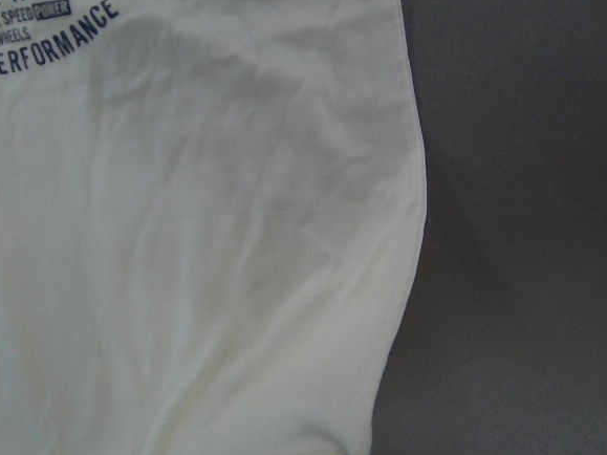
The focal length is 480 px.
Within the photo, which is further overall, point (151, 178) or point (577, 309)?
point (151, 178)

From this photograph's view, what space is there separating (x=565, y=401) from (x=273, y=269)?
0.485 feet

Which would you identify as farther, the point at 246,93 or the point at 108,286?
the point at 108,286

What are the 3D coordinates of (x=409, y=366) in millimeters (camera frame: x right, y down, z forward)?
(50, 66, 230)

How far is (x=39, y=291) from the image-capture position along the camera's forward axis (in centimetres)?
25.7

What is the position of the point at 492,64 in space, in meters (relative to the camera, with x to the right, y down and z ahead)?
(0.081, -0.070, 0.207)

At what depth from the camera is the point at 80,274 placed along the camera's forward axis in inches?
9.89

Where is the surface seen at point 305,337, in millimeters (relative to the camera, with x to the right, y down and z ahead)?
(1, 52, 232)

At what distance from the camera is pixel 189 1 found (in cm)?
22.2

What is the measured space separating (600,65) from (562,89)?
0.017 m

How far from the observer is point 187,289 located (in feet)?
0.791

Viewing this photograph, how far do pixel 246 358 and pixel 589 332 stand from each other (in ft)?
0.522

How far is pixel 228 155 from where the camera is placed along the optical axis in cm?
22.8

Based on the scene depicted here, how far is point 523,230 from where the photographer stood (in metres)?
0.213

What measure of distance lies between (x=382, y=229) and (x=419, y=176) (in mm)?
29

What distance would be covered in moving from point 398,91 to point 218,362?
0.156 metres

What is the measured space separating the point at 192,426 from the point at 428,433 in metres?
0.119

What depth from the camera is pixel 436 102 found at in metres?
0.213

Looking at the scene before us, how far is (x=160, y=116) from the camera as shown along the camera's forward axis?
0.761 feet

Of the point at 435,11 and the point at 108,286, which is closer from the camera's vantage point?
the point at 435,11

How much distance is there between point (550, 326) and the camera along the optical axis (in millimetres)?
216
